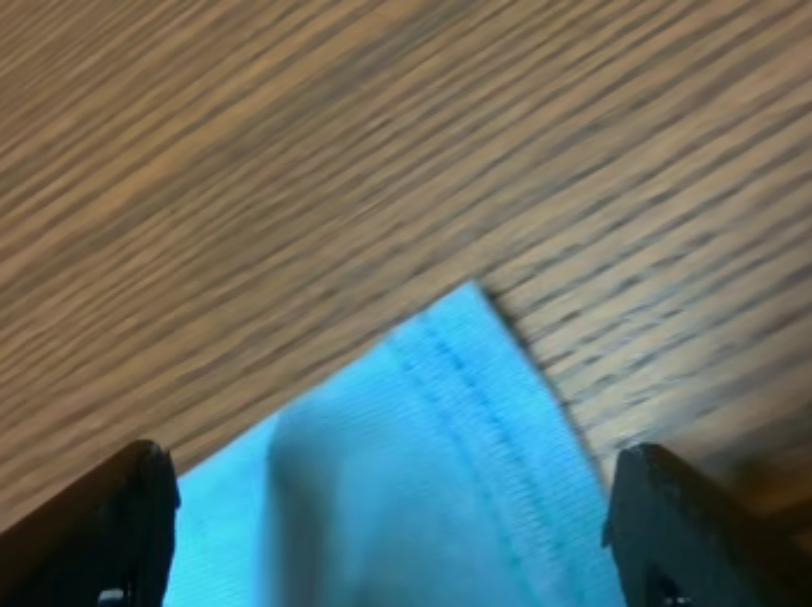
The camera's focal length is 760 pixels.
Find the distance between the fabric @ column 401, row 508 and the camera. Answer in cm. Tell me briefly.
Answer: About 11.0 cm from the camera.
Which one, up or down in the camera frame, makes the tool point straight at the fabric? Tell me briefly.
Answer: Down, as the camera sees it.
